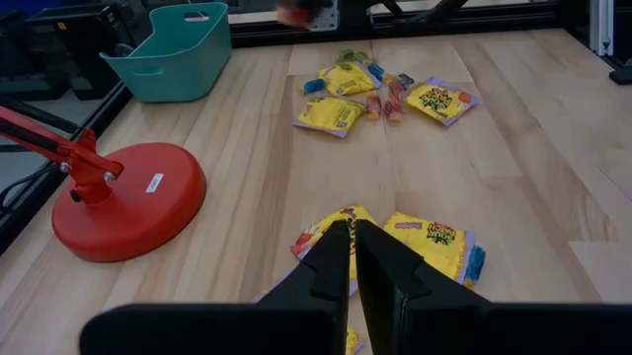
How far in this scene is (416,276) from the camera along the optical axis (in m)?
0.066

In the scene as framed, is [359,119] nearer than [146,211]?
No

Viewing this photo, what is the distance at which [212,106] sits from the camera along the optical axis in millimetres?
470

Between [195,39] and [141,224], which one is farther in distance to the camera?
[195,39]

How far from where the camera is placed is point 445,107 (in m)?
0.403

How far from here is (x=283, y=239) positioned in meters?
0.297

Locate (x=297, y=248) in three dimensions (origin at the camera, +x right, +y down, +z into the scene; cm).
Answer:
(-1.8, 6.0, 28.4)

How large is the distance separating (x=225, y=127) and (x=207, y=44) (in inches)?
5.45

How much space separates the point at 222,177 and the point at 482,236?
0.271 metres

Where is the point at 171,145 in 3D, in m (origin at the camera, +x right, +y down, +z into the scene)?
(-0.169, -0.040, 0.367)

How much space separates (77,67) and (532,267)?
2.709m

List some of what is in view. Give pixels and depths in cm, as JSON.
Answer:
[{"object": "central packets", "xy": [425, 237], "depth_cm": 27.1}]

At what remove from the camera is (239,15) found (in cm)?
68.3

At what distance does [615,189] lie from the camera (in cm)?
30.5

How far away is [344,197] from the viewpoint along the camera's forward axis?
32.6 cm

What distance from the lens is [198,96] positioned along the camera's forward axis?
1.573 ft

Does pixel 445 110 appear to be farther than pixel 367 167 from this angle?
Yes

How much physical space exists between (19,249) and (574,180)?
1.821ft
